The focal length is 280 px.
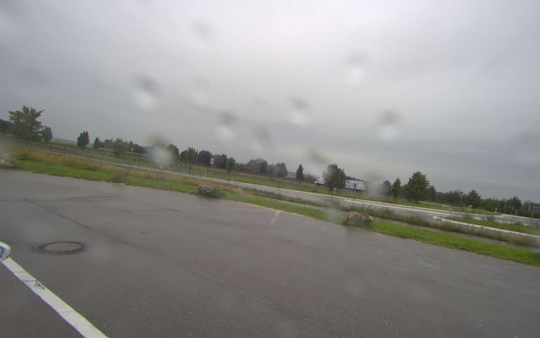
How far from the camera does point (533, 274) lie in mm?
6097

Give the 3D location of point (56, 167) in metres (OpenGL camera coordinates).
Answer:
(-11.07, 0.44, -14.33)

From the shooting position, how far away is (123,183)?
13.3 m

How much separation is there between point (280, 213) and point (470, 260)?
5844 millimetres

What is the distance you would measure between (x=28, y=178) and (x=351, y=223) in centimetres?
1251

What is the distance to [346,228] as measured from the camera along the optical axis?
922cm

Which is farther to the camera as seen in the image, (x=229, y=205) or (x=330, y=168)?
(x=330, y=168)

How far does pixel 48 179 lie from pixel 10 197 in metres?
4.36

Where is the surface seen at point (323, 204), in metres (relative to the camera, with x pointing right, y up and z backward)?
(4.68, -2.34, -24.70)

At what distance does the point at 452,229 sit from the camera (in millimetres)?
19531

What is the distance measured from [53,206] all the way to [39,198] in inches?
47.5

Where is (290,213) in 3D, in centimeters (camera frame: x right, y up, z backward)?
(73, -135, -1045)

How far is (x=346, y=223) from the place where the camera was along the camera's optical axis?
381 inches

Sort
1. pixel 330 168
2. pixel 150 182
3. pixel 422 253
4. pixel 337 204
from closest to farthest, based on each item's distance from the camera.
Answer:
pixel 422 253, pixel 150 182, pixel 337 204, pixel 330 168

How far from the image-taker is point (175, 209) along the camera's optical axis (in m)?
8.51

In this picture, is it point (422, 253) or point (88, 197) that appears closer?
point (422, 253)

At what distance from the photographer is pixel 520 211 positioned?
68.6m

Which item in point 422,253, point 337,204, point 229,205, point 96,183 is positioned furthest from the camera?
point 337,204

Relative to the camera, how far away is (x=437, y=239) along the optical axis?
8851 millimetres

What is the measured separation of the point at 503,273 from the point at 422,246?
1.89m

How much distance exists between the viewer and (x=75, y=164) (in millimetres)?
15655

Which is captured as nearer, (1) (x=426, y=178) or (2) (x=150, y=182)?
(2) (x=150, y=182)

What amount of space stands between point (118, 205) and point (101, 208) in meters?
0.69
